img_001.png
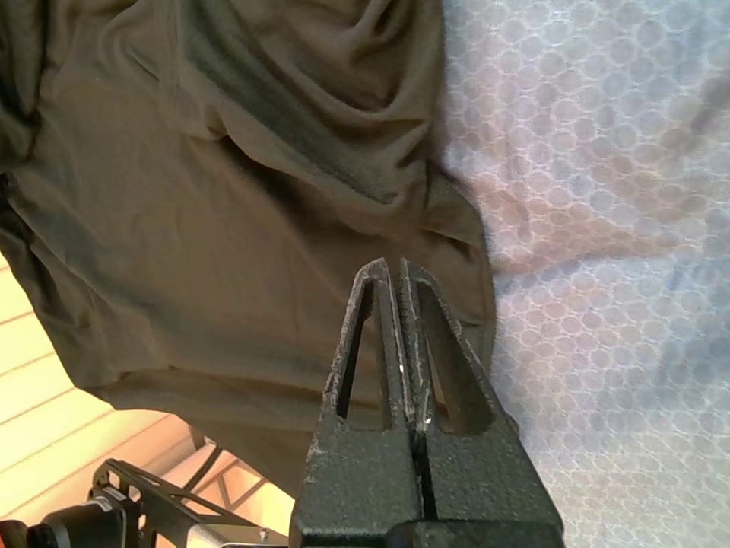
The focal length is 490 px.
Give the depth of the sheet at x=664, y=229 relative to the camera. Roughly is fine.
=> 6in
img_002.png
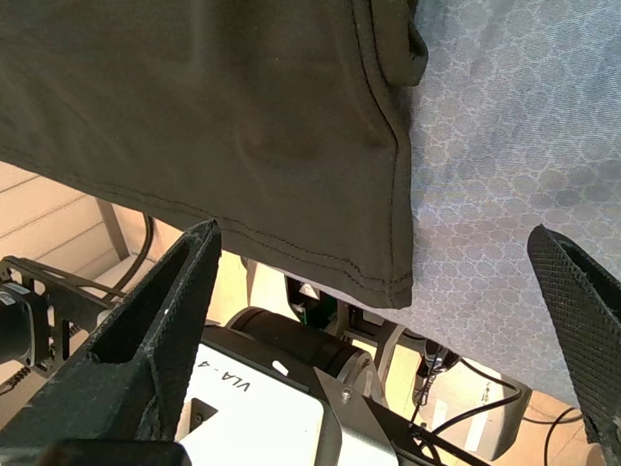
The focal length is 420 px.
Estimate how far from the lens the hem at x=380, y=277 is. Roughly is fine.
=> 7in
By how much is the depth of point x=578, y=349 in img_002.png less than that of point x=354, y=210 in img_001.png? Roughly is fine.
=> 4in
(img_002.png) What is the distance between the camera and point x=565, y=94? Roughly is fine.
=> 4in
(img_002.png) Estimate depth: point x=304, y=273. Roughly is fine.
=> 8in
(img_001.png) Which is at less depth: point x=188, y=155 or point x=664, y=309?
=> Point x=664, y=309
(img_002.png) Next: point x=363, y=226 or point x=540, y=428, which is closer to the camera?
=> Point x=363, y=226
